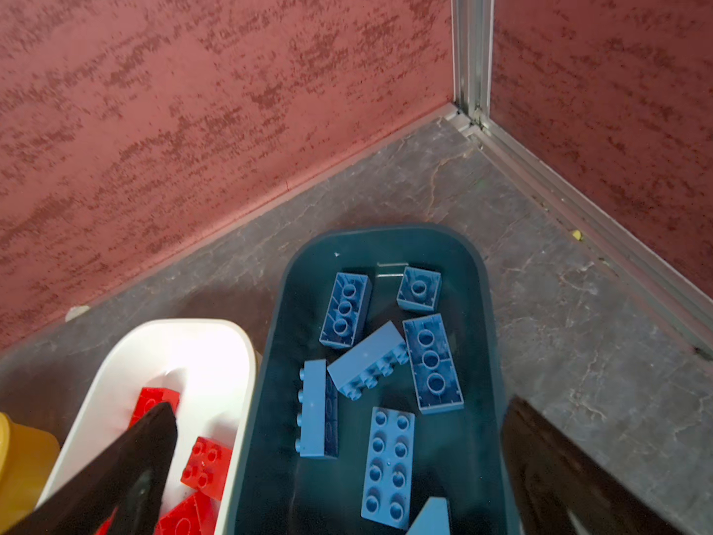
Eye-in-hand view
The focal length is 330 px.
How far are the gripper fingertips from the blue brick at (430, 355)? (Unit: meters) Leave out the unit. 0.19
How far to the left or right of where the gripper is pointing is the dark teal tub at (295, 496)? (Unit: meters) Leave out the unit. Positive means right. -0.03
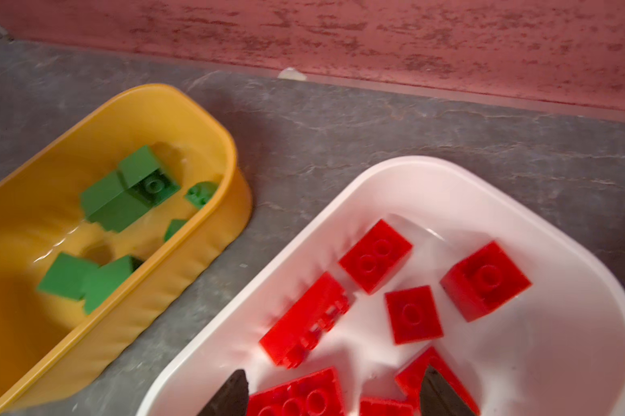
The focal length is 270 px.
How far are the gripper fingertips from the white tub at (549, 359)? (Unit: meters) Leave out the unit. 0.15
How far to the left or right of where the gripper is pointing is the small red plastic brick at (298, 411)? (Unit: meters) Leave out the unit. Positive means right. -0.02
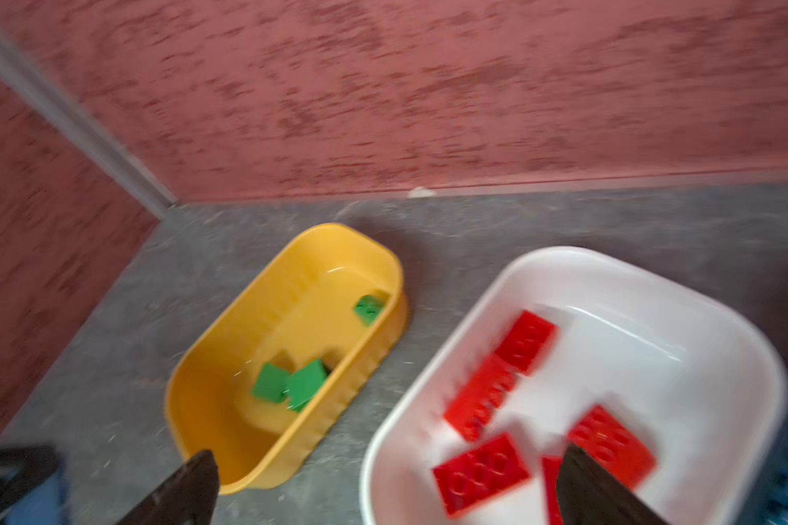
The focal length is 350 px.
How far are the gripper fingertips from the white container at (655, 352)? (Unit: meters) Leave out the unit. 0.27
